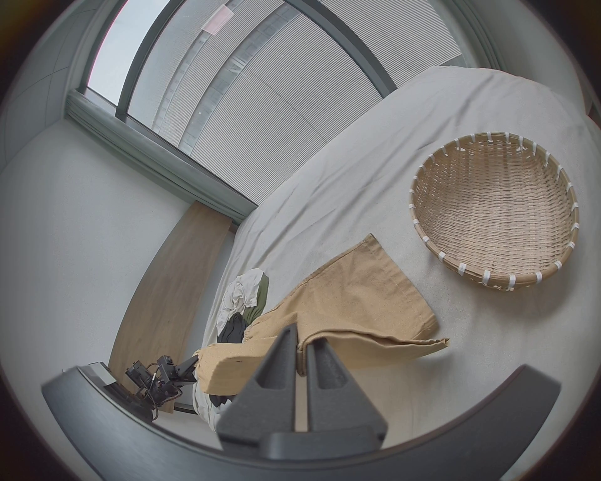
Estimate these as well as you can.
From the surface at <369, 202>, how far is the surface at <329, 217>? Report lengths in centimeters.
14.0
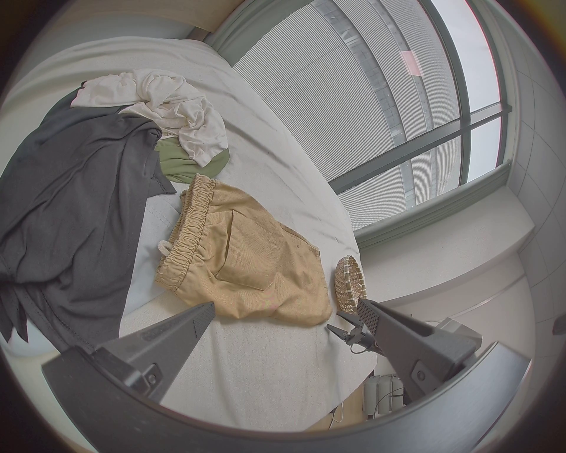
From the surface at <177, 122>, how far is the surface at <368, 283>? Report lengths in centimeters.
223.1
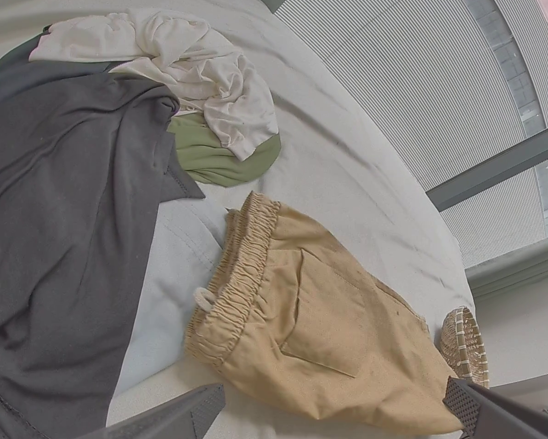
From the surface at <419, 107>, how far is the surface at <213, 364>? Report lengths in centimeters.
134.5
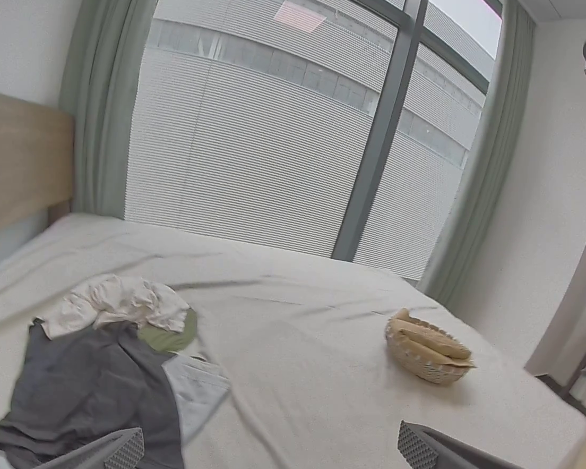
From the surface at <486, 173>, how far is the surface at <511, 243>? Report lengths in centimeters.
53.3
